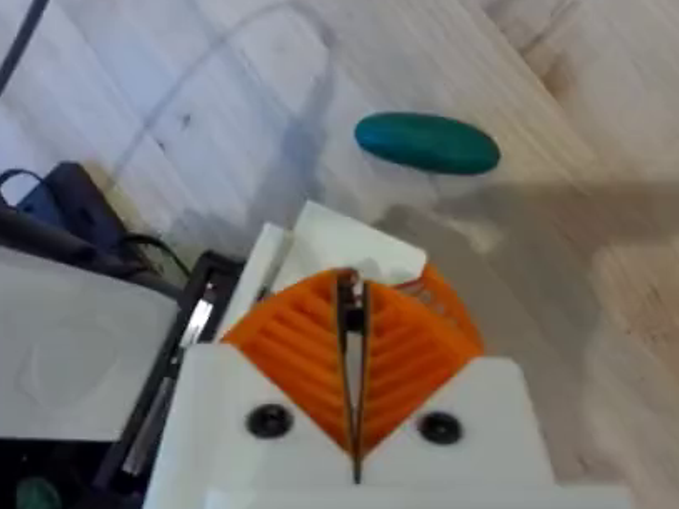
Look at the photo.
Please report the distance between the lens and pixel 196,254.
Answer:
Approximately 43.9 cm.
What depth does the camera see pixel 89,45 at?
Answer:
Somewhere near 44.9 cm.
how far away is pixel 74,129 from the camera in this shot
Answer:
Its depth is about 45.7 cm.
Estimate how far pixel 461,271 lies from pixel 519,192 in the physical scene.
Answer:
About 6.2 cm apart.
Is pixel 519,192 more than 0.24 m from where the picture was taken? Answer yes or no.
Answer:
Yes
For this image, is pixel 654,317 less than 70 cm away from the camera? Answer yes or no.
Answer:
Yes
